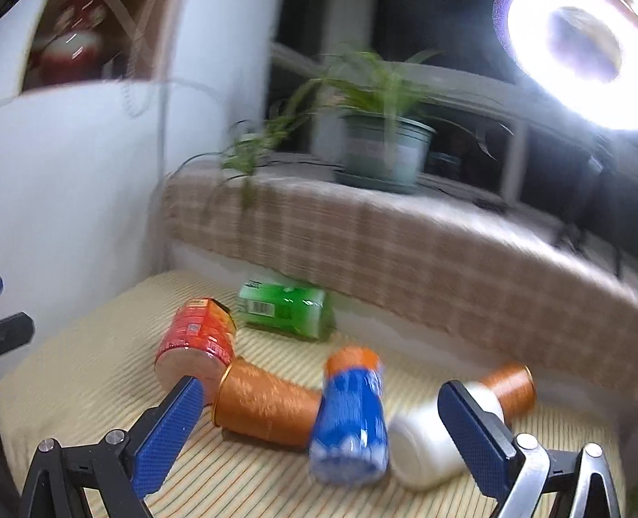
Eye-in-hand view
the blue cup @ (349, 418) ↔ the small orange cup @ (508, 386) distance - 19 centimeters
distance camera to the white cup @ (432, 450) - 17 centimeters
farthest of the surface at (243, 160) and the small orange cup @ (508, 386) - the surface at (243, 160)
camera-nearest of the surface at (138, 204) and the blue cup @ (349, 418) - the blue cup @ (349, 418)
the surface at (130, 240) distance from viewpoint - 48 centimeters
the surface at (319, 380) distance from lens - 31 centimeters
